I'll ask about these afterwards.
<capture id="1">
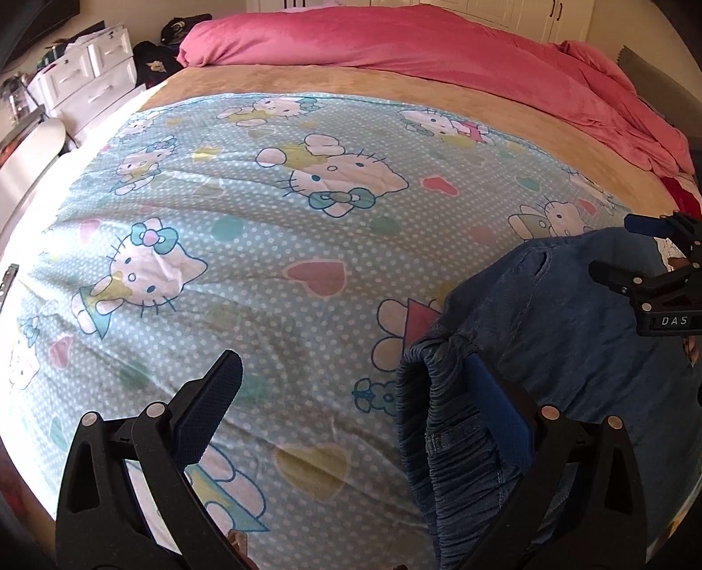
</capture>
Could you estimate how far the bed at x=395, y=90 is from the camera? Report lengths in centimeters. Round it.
33 centimeters
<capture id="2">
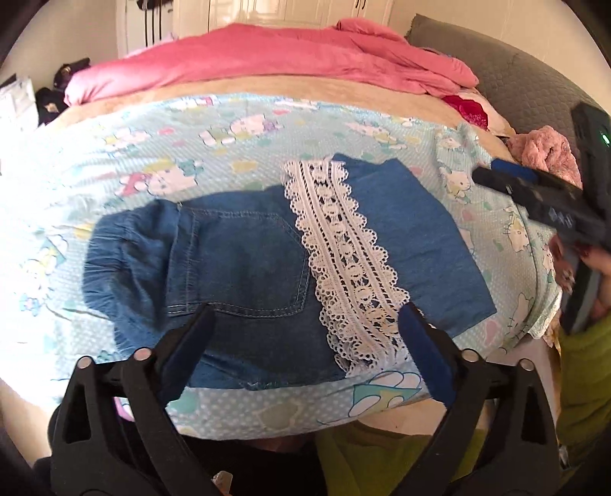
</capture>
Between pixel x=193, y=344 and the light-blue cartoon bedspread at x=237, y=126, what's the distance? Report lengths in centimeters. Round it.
36 centimeters
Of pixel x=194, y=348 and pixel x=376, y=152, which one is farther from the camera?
pixel x=376, y=152
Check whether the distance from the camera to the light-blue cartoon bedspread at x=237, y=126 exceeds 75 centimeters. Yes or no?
no
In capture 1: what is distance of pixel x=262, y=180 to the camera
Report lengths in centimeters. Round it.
20 centimeters
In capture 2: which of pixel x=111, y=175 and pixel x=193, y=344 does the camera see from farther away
pixel x=111, y=175
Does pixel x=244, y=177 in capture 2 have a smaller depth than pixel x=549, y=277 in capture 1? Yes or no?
no
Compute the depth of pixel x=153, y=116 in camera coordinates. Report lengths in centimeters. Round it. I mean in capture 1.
30 centimeters
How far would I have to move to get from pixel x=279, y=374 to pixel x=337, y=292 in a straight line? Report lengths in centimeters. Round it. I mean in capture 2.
7 centimeters
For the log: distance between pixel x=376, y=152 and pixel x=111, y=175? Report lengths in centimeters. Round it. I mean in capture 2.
41 centimeters
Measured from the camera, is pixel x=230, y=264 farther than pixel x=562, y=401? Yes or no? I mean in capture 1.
yes
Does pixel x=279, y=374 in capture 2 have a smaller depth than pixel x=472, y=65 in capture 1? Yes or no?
yes
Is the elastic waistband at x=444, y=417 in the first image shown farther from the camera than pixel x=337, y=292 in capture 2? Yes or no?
no
